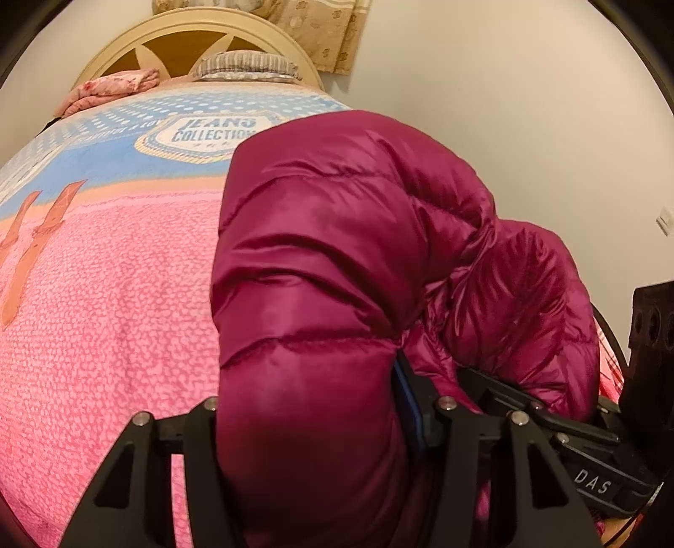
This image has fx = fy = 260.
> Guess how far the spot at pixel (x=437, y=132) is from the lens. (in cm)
137.4
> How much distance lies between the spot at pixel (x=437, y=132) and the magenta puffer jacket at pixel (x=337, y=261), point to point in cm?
178.1
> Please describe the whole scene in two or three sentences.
A shiny, quilted magenta item that looks like a puffer garment is bunched up close to the camera, with black gripper parts around it. Behind it is a bed with a pink and blue cover, pillows and a curved headboard. The walls are plain and pale, and part of a patterned curtain shows at the top.
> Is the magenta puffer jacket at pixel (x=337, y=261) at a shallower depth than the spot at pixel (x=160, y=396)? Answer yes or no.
yes
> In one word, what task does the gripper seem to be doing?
Folding
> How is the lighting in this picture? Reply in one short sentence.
The room is evenly lit with a warm indoor light.
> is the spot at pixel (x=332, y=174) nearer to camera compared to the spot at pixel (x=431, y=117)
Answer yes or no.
yes
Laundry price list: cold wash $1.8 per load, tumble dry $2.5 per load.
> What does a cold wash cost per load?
$1.8 per load
